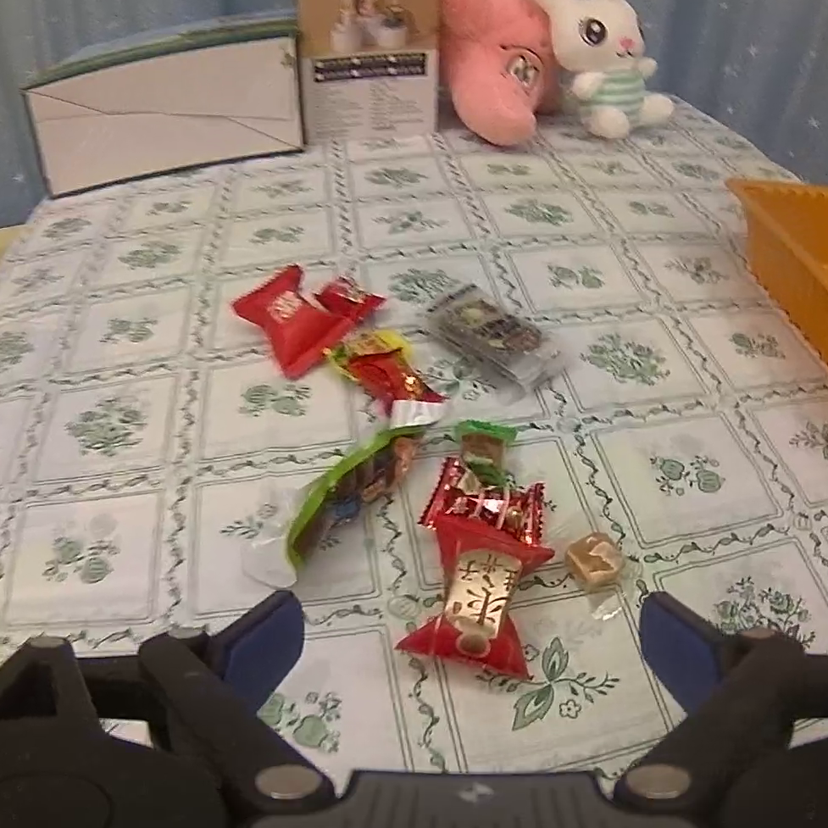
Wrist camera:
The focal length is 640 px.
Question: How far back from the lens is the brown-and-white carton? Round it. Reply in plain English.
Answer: Depth: 20 inches.

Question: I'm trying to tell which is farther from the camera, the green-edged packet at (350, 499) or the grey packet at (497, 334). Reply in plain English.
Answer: I'd go with the grey packet.

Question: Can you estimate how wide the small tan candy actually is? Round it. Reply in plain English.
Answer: Roughly 1 inch.

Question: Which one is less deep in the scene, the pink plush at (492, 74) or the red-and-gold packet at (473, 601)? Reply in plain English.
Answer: The red-and-gold packet is nearer.

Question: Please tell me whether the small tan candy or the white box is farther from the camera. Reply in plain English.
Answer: The white box is deeper.

